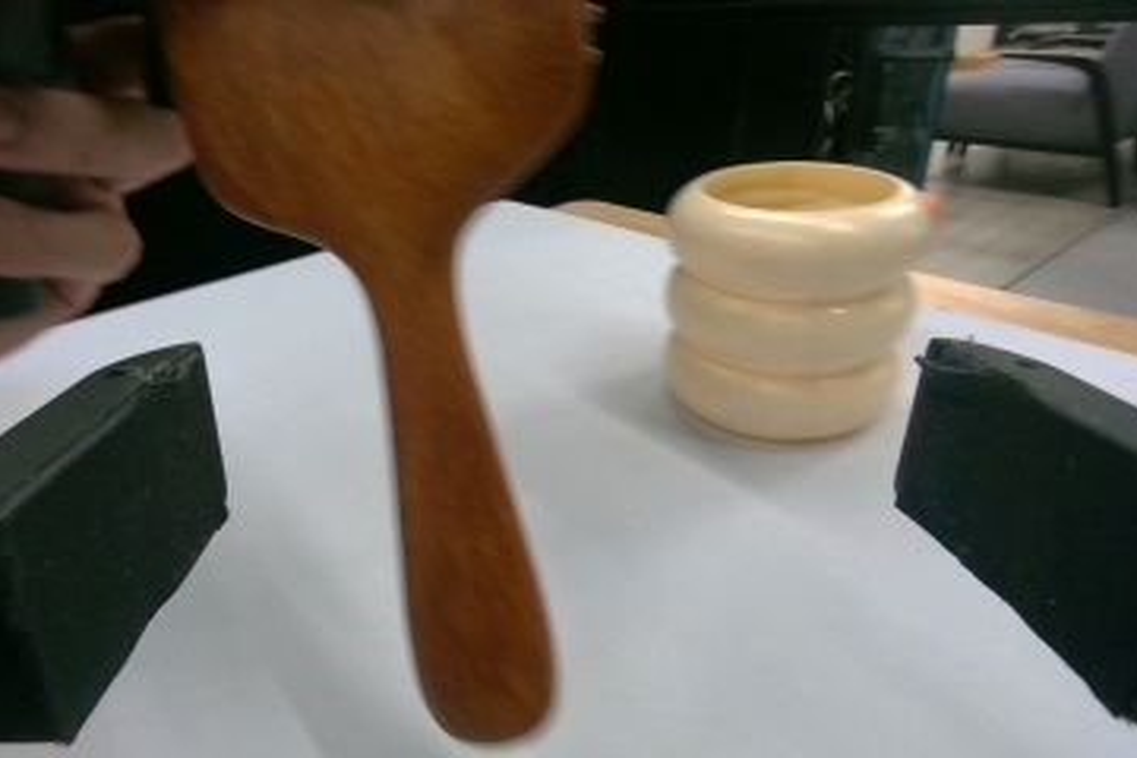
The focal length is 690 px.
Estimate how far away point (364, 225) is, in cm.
12.5
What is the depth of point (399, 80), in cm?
11.6
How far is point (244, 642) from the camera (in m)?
0.223
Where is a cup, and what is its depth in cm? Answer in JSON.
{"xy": [803, 232], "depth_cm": 24.7}
